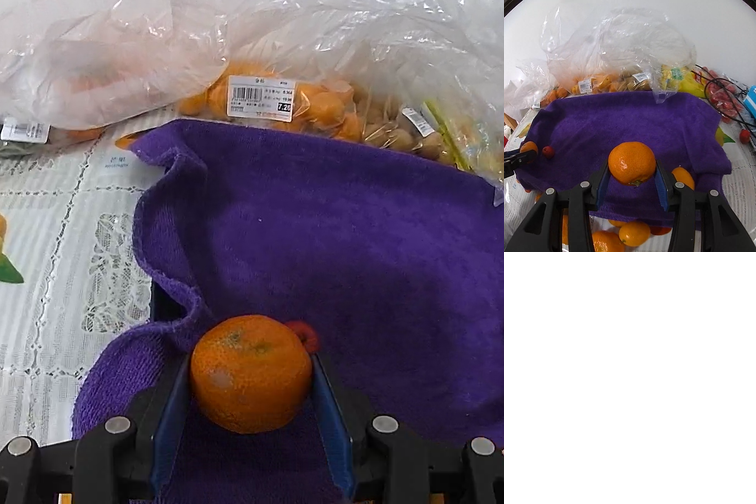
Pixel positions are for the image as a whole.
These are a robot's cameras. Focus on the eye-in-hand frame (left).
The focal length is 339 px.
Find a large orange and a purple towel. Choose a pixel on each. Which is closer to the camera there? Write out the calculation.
Large orange: pixel (251, 372), depth ≈ 10.0 cm
Purple towel: pixel (366, 268), depth ≈ 20.0 cm
Comparison: 10.0 < 20.0
Answer: large orange
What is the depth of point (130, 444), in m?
0.072
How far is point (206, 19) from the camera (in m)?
0.137
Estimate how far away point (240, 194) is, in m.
0.214
